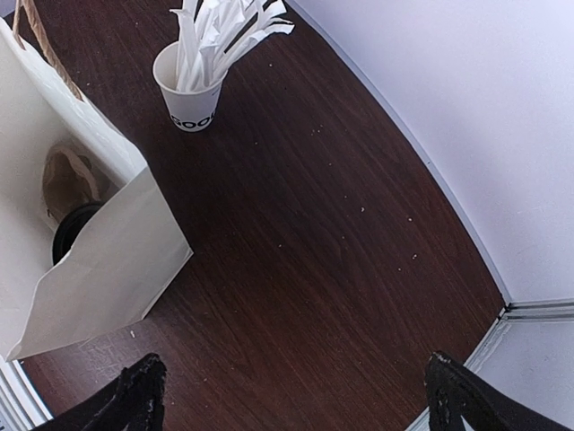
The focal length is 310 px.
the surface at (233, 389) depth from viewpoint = 33.4 centimeters
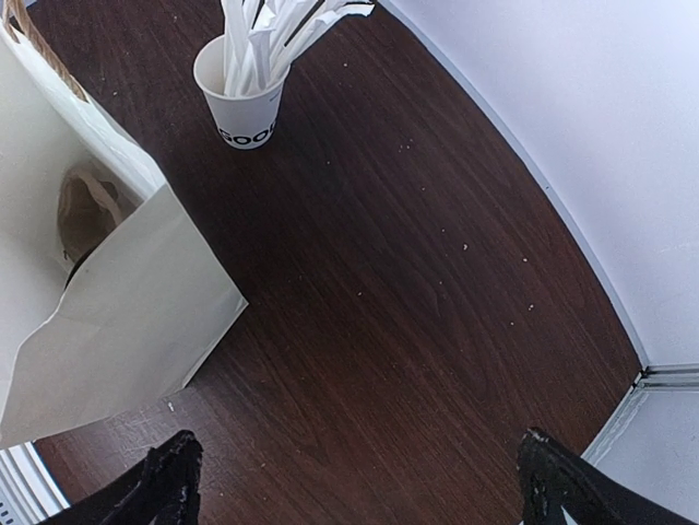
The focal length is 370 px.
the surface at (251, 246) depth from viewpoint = 36.5 centimeters
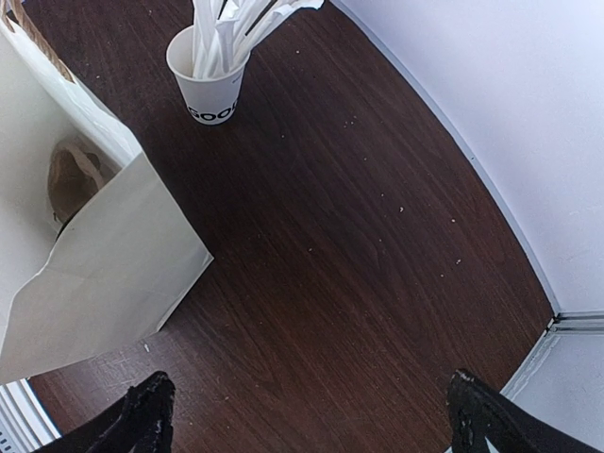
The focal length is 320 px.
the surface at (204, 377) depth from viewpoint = 31.8 centimeters
